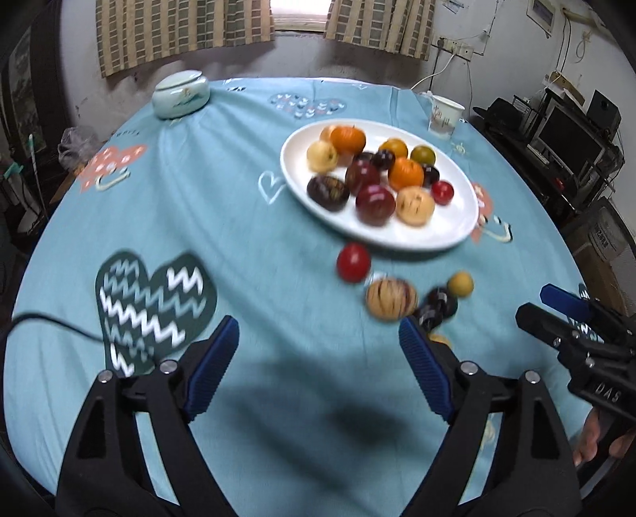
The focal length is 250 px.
The true width of the red tomato @ (354, 259) is 3 cm.
Measured from the camera, the small yellow fruit @ (460, 284) is 21 cm away.
